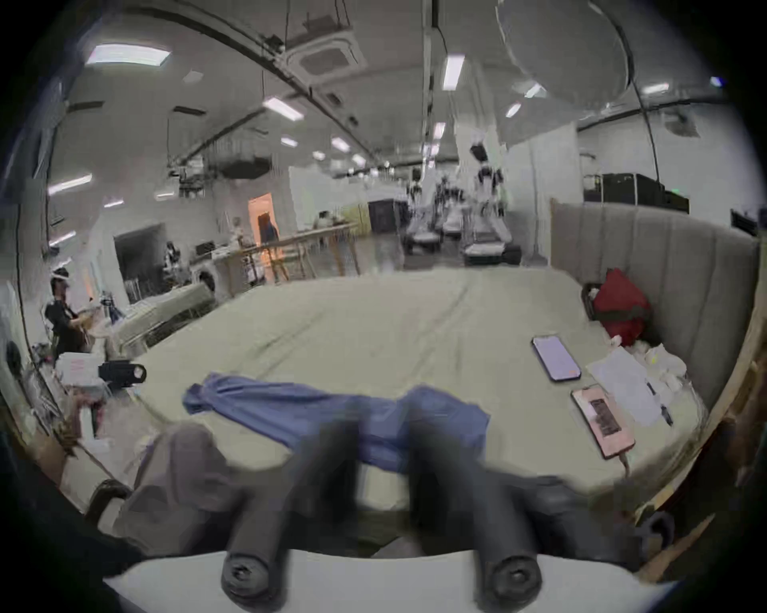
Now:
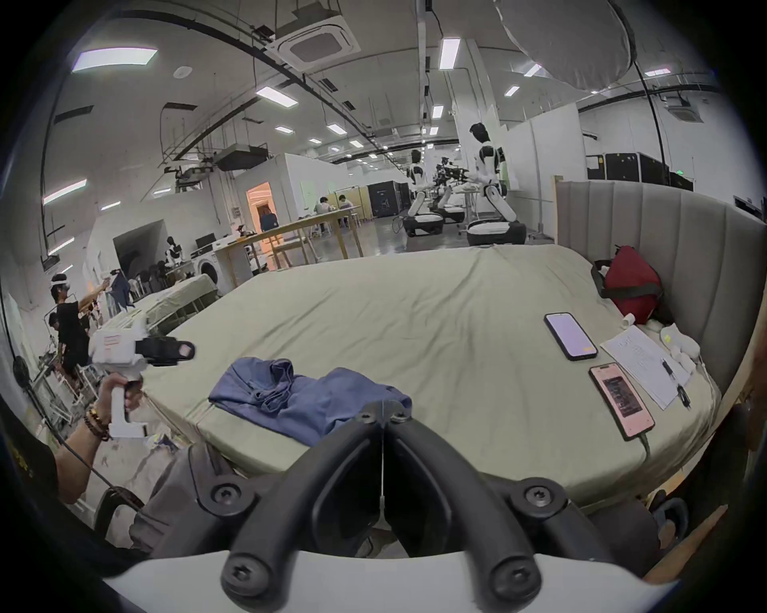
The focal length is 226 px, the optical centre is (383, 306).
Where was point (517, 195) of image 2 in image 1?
[514, 215]
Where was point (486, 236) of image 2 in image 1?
[482, 257]
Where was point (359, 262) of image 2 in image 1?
[354, 281]
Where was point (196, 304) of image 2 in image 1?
[192, 311]
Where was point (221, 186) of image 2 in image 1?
[224, 195]
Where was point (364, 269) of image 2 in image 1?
[358, 288]
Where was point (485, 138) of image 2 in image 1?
[485, 158]
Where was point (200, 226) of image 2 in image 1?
[200, 232]
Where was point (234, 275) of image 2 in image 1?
[231, 285]
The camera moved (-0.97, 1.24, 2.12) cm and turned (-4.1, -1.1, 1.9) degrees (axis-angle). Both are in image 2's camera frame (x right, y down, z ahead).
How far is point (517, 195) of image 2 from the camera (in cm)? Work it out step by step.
Match in image 1: (514, 215)
Lens distortion: too large to triangulate
Depth by eye ≈ 310.5 cm
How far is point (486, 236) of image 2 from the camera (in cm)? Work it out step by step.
Match in image 1: (482, 257)
Lens distortion: too large to triangulate
Depth by eye ≈ 227.7 cm
